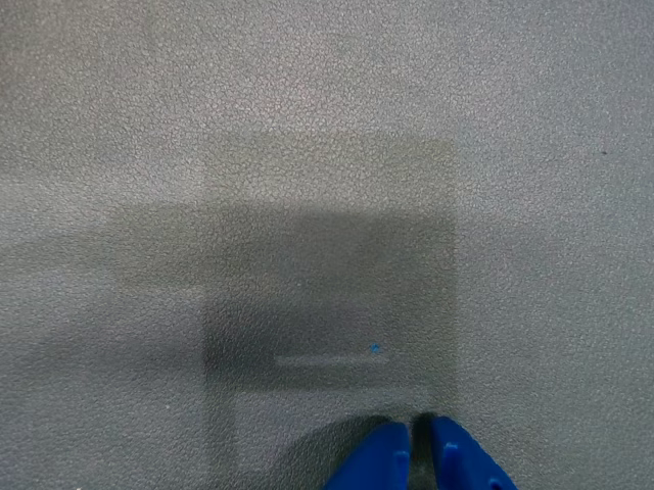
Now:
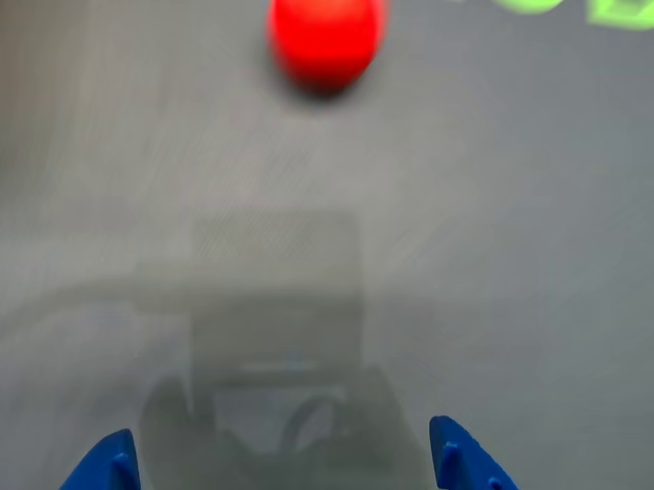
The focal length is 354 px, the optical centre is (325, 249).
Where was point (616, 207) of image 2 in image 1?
out of view
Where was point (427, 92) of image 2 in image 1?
out of view
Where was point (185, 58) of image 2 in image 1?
out of view
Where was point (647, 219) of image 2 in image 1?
out of view
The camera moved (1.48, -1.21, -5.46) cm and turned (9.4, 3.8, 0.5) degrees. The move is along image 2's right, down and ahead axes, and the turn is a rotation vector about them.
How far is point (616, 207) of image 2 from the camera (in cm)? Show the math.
In image 1: out of view, so can't triangulate
Depth ≈ 17.0 cm
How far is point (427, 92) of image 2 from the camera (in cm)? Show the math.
In image 1: out of view, so can't triangulate
Depth ≈ 16.4 cm
